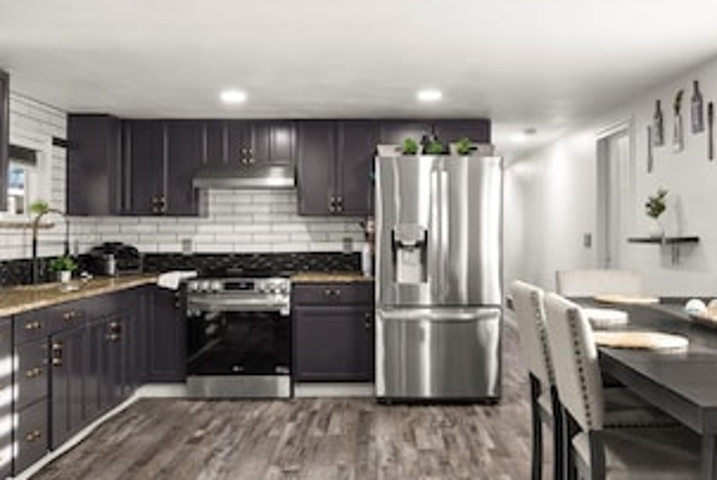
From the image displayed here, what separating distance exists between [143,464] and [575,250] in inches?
182

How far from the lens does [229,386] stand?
5.67 meters

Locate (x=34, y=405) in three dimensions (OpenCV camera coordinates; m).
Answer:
(-1.65, 0.85, 3.99)

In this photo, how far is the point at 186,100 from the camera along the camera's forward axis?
5.31 m

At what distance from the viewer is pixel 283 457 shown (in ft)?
13.8

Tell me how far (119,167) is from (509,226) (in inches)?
244

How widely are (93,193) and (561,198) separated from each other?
4.56 meters

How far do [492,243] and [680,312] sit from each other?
7.07 ft

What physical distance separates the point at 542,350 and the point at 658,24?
1657 millimetres

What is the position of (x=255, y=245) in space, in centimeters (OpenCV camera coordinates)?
(-84, 5, 630)

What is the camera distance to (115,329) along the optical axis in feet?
16.8

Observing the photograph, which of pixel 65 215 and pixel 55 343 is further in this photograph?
pixel 65 215

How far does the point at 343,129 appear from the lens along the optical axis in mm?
5963

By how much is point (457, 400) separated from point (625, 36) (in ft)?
9.48

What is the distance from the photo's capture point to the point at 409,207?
530 centimetres

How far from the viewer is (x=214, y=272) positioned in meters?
6.23

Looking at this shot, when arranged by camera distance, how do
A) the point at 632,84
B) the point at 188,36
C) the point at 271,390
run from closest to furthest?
the point at 188,36, the point at 632,84, the point at 271,390

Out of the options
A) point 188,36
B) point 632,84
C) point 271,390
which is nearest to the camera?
point 188,36

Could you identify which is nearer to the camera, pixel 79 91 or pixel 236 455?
pixel 236 455

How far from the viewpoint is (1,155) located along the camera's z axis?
4.33 m

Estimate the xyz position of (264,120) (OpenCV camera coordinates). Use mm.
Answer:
(-724, -940, 5993)

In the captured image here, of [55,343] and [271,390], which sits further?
[271,390]

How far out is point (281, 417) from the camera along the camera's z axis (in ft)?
16.9
